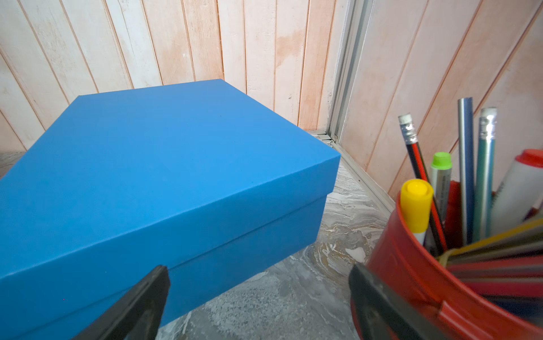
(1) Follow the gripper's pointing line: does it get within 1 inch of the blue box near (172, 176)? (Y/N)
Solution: N.
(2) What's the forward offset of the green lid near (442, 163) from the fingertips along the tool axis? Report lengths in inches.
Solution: That'd be 2 inches.
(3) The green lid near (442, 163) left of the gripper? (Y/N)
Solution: N.
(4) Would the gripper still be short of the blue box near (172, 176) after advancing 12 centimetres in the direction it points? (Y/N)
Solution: N.
